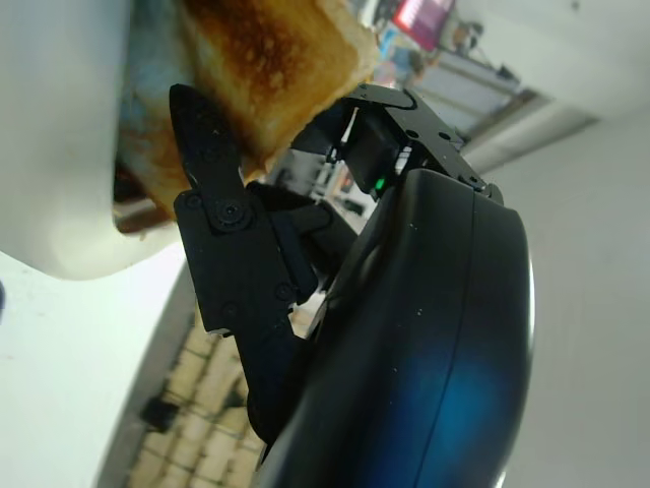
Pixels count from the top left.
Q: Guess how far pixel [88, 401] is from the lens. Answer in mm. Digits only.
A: 451
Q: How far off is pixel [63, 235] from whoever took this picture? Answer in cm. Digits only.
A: 8.2
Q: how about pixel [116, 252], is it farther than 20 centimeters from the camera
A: No
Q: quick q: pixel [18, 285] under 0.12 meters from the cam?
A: No
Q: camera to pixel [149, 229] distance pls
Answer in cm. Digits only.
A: 11.3
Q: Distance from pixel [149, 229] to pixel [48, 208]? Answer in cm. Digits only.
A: 3.7
